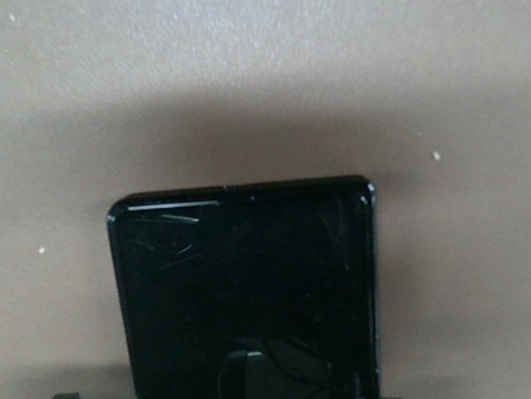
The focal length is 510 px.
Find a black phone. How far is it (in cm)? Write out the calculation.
Pixel: (246, 283)
Edges: (131, 363), (377, 356)
Apparent size = √((377 - 131)² + (363 - 356)²) = 246 px
True size ≈ 6.7 cm
Depth = focal length × true size / apparent size = 510 × 6.7 / 246 = 13.9 cm
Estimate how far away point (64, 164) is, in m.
0.138
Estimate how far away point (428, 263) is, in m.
0.145
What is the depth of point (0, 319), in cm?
15.0
